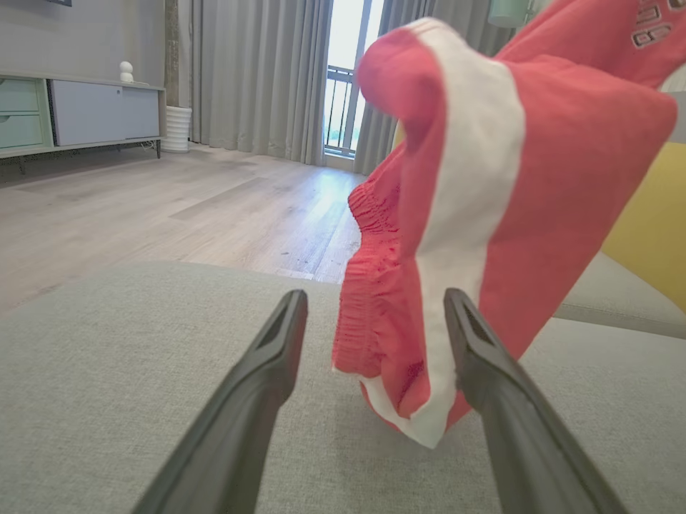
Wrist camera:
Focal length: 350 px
**How much farther than pixel (111, 280) is pixel (277, 132) from the camera? A rough figure will do.**
11 feet.

**Does the camera see pixel (288, 375) from a shorter distance than pixel (169, 183)? Reply YES or NO.**
YES.

**Calculate the distance from pixel (185, 228) to pixel (277, 132). A rough figure will do.**
8 feet.

**Please compute the straight-line distance between pixel (169, 183) and pixel (506, 404). A rough figure will do.**
8 feet.

**How far is pixel (92, 42) beyond pixel (185, 228) as seen from the camera? A rough figure will do.**
3 feet.

**Quick check: how far is pixel (288, 375) from pixel (92, 42)? A rough figure will do.**
10 feet.

**0.09 feet — is pixel (506, 404) closer than that to the camera? Reply YES or NO.**
NO.

